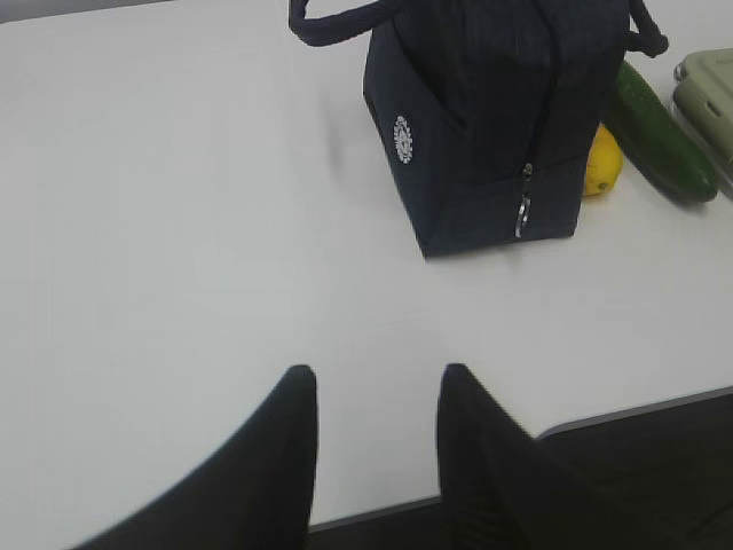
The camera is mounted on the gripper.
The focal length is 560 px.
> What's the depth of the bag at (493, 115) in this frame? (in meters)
0.338 m
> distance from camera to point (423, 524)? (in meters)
0.330 m
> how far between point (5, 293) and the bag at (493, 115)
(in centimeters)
38.1 cm
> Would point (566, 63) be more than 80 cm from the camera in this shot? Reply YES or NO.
NO
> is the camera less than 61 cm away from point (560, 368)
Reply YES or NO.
YES
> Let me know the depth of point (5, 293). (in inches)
17.1 in
